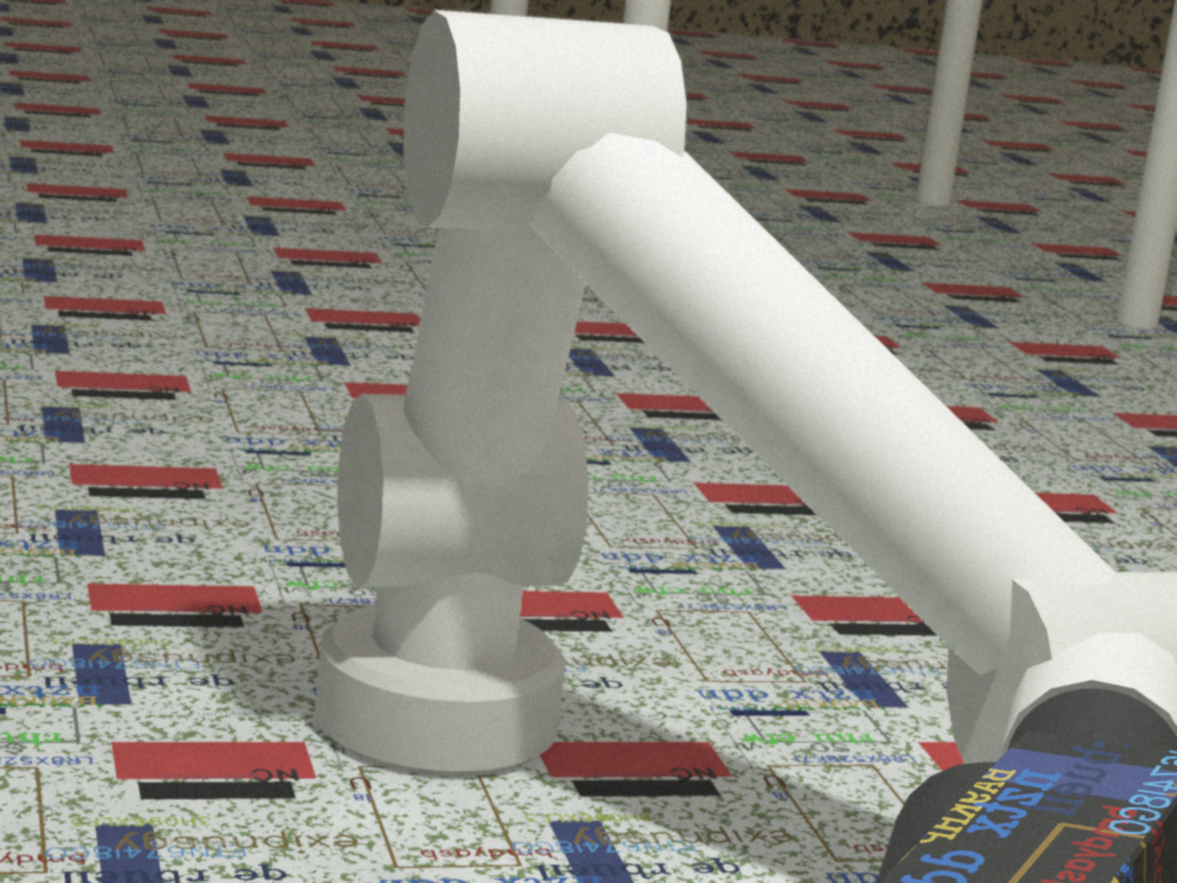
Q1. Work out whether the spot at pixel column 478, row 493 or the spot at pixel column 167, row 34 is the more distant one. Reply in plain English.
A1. The spot at pixel column 167, row 34 is more distant.

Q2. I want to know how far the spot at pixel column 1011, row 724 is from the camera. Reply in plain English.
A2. That's 69.7 cm.

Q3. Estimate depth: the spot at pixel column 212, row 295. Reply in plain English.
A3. Around 147.9 cm.

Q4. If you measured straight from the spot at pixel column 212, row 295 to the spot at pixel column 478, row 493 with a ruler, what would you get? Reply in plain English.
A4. Roughly 66.6 cm.

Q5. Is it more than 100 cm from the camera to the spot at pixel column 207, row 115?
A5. Yes

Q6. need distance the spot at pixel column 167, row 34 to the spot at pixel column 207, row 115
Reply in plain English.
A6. It's about 42.7 cm.

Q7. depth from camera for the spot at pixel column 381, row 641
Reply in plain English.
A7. It's about 88.5 cm away.

